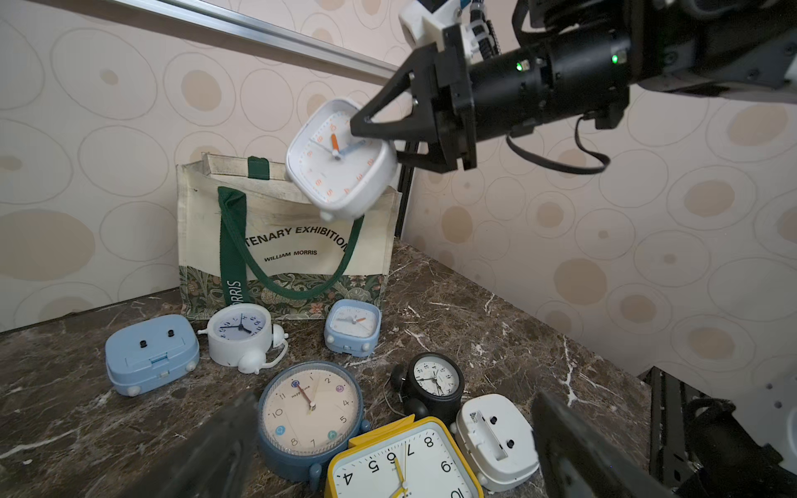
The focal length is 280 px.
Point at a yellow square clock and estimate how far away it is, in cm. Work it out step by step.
Position in the image: (405, 459)
Edges: (335, 456), (462, 456)
Size in the image = 462 − 335 = 127 px
Physical size ≈ 14.1 cm
Depth = focal length × physical size ÷ size in the image = 280 × 14.1 ÷ 127 = 31.1 cm
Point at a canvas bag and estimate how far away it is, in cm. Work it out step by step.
Position in the image: (261, 253)
Edges: (178, 236), (393, 235)
Size in the image = √((393 − 178)² + (236 − 235)²) = 215 px
Physical size ≈ 32.6 cm
Depth = focal length × physical size ÷ size in the image = 280 × 32.6 ÷ 215 = 42.5 cm
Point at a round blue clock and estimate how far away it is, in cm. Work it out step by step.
Position in the image: (311, 400)
Edges: (268, 385), (343, 450)
Size in the image = √((343 − 268)² + (450 − 385)²) = 99 px
Physical size ≈ 12.1 cm
Depth = focal length × physical size ÷ size in the image = 280 × 12.1 ÷ 99 = 34.2 cm
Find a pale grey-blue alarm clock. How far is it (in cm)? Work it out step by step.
Position in the image: (353, 325)
Edges: (325, 321), (379, 333)
Size in the image = √((379 − 325)² + (333 − 321)²) = 55 px
Physical size ≈ 9.1 cm
Depth = focal length × physical size ÷ size in the image = 280 × 9.1 ÷ 55 = 46.3 cm
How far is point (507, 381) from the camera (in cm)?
47.1
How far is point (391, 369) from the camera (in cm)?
44.9
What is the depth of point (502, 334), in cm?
57.4
